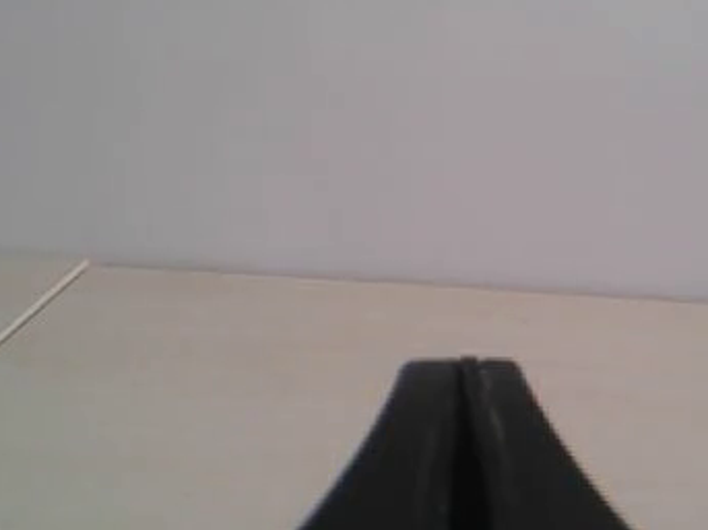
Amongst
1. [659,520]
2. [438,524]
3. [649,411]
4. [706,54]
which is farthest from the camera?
[706,54]

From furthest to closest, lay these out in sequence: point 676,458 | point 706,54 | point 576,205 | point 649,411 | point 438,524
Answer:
point 576,205 > point 706,54 > point 649,411 > point 676,458 > point 438,524

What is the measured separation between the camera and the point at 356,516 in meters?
0.085

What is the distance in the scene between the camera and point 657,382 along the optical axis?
0.590 metres

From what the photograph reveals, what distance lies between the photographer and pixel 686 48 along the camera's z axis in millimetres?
610

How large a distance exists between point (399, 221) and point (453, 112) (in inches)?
3.51

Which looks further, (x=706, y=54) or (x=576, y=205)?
(x=576, y=205)

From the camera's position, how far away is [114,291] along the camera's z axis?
2.381 ft

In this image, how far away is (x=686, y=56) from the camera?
0.612 meters

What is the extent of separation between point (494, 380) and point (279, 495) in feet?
1.357

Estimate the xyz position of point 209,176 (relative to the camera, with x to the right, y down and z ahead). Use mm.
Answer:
(-100, -62, 718)

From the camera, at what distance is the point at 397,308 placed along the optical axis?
687mm

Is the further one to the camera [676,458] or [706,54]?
[706,54]

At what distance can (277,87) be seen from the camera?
67.8 centimetres

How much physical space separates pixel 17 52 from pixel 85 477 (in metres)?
0.320

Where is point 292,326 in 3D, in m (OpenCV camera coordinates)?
(-0.039, 0.039, 0.668)

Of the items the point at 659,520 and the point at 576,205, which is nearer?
the point at 659,520

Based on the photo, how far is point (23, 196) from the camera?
0.759 m

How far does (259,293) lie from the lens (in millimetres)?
714

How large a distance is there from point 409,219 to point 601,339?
15.5 centimetres

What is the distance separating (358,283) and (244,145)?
0.125 meters

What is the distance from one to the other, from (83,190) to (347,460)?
325mm

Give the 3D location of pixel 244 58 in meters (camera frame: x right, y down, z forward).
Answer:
(-0.073, -0.137, 0.674)
